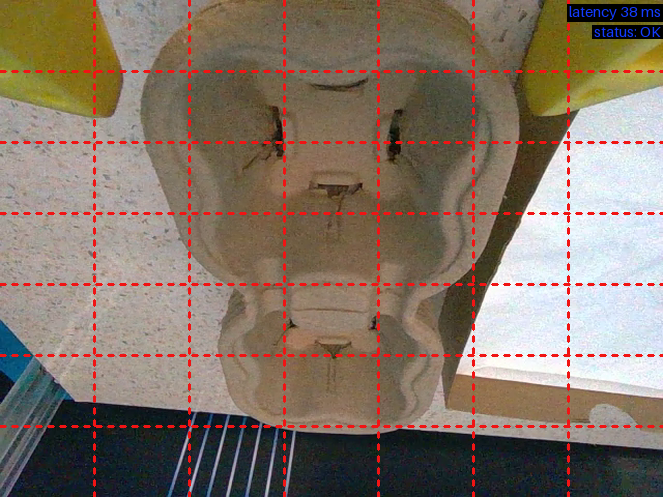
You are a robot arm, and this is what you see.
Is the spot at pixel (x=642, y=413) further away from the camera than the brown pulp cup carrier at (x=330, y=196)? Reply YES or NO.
YES.
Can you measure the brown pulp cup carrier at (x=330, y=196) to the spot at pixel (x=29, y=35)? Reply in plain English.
Close to 11.2 centimeters.
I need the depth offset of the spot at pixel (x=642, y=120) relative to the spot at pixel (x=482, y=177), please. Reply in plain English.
2.7 centimeters, approximately.
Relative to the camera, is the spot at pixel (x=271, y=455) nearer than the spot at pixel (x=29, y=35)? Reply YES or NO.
NO.
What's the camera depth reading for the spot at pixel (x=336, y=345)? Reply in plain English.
Close to 23.6 centimeters.
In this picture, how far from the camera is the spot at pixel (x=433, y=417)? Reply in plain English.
About 38.2 centimeters from the camera.
